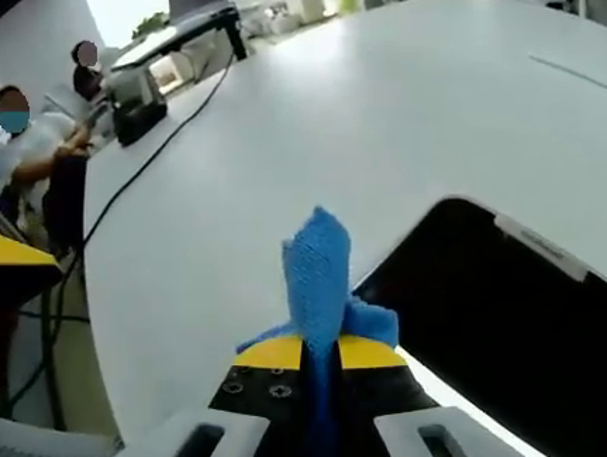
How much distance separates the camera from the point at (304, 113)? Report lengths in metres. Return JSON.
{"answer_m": 0.29}

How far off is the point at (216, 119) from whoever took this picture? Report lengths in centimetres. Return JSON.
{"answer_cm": 35}

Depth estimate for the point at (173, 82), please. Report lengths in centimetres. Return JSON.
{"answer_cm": 318}

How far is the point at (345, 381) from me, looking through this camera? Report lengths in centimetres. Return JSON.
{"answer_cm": 8}

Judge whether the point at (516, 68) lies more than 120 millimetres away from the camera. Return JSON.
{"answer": true}

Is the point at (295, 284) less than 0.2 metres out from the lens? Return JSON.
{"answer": true}

